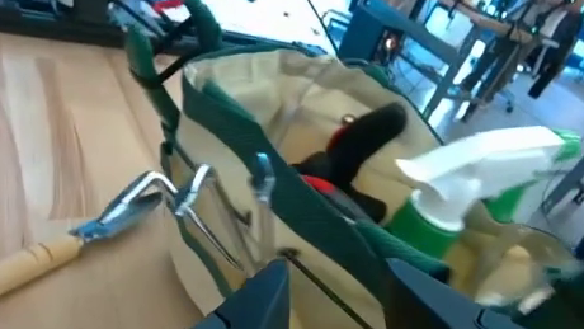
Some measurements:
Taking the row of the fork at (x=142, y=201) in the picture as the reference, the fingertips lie below it.
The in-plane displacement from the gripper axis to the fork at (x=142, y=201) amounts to 0.129 metres to the left and 0.043 metres down.
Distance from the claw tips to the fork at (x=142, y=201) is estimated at 0.228 metres.
